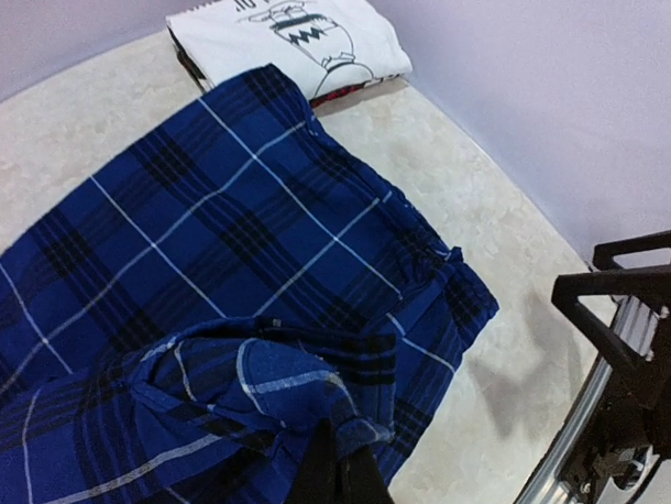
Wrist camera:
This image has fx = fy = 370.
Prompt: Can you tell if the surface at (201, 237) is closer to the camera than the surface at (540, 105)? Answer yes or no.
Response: Yes

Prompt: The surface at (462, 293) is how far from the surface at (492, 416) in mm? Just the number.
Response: 123

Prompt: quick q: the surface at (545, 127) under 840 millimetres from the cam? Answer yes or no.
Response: Yes

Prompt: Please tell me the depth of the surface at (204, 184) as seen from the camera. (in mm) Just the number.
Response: 322

